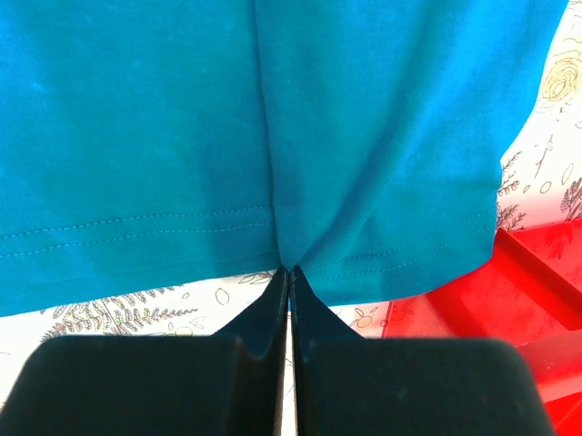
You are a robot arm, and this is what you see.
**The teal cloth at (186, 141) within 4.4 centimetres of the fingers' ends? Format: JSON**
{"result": false}

